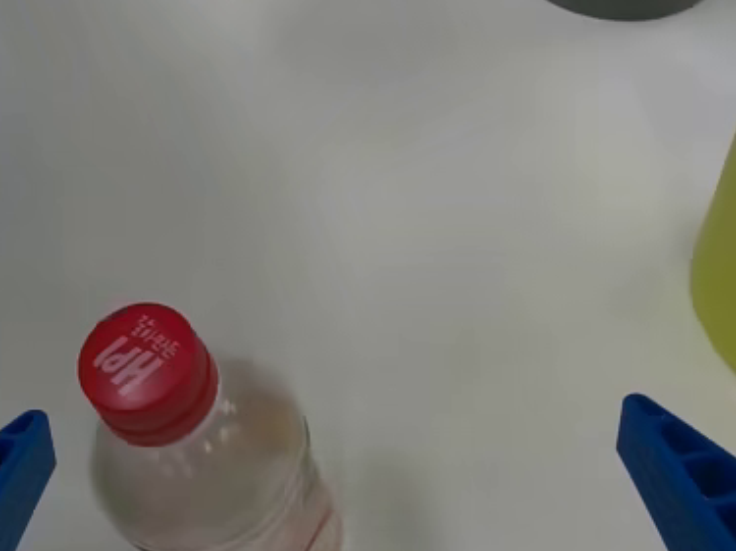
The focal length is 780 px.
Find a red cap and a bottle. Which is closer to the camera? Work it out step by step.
Red cap: at (150, 377), depth ≈ 18.6 cm
Bottle: at (228, 481), depth ≈ 21.2 cm
Comparison: 18.6 < 21.2
Closer: red cap
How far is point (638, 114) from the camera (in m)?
0.497
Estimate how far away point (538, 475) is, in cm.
37.0
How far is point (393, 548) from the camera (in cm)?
35.6
